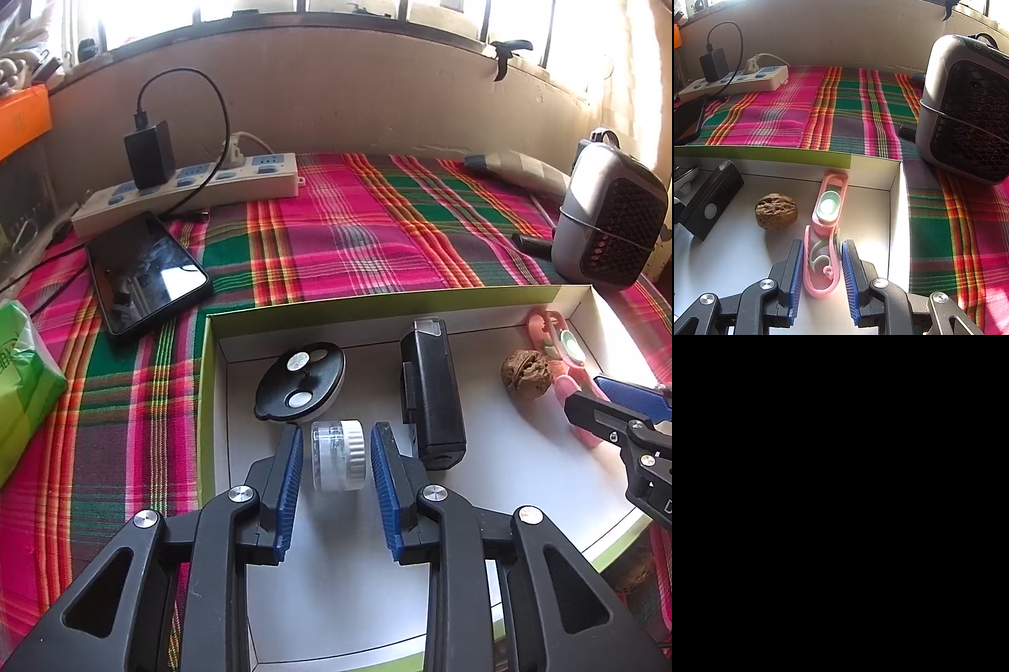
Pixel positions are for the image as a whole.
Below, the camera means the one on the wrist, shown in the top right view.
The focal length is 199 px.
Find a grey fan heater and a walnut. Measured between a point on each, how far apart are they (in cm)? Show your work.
Grey fan heater: pixel (976, 109), depth ≈ 10.8 cm
Walnut: pixel (775, 211), depth ≈ 12.6 cm
Gap in the image plane ≈ 17.1 cm
Depth gap = 12.6 − 10.8 = 1.8 cm
Straight-line distance = √(gap in the image plane² + depth gap²) = √(17.1² + 1.8²) = 17.2 cm
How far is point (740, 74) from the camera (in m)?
0.314
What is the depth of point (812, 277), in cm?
11.2
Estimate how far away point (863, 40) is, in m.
0.326
